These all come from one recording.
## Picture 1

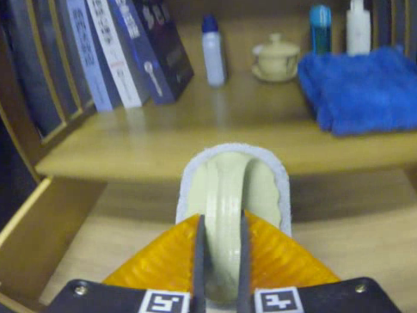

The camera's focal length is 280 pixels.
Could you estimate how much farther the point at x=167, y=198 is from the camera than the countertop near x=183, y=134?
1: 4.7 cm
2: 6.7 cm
2
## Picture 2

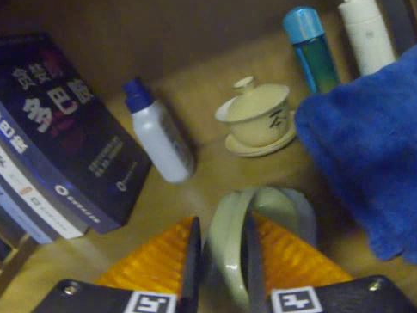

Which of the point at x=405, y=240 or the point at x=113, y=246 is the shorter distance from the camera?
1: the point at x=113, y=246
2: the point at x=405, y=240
2
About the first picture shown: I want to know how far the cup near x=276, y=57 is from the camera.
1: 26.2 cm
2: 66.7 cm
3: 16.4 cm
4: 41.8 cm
4
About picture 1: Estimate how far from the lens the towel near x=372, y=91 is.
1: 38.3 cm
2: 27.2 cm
2
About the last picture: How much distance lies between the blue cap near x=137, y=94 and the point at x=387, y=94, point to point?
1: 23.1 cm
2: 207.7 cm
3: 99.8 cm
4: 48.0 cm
1
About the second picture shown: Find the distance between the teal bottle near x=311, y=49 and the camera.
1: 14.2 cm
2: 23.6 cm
2
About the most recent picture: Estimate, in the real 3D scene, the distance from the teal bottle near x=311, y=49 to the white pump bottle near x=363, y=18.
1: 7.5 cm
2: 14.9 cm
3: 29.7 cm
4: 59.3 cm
1
